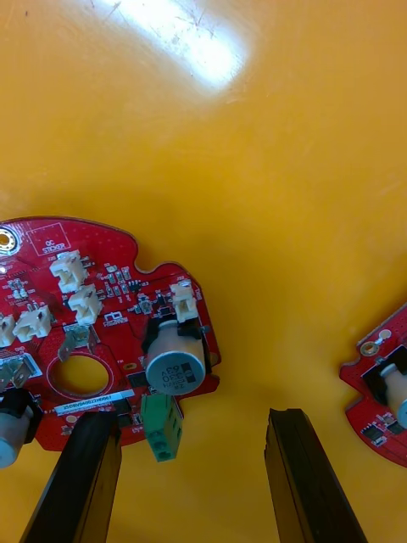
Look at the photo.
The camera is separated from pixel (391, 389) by 10.2 centimeters.
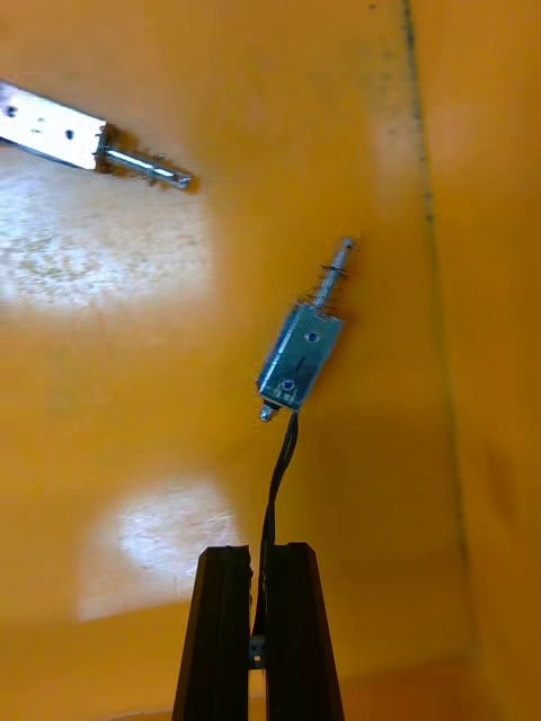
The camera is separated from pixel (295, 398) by 13.4 centimeters.
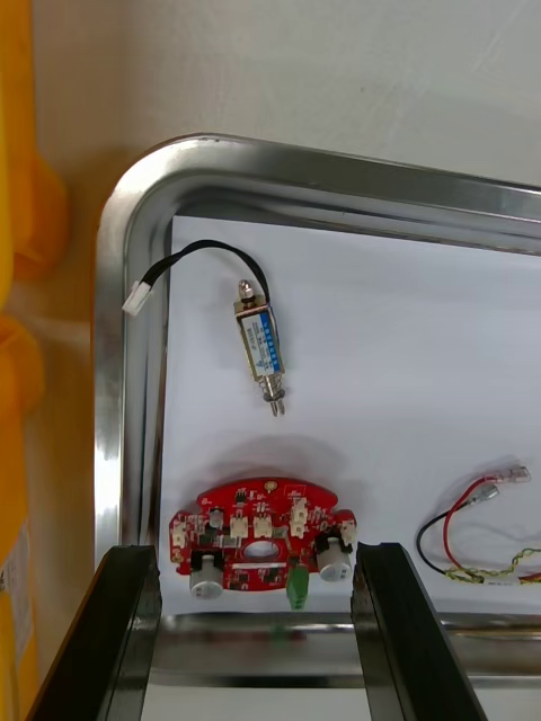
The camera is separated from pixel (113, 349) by 15.6 centimeters.
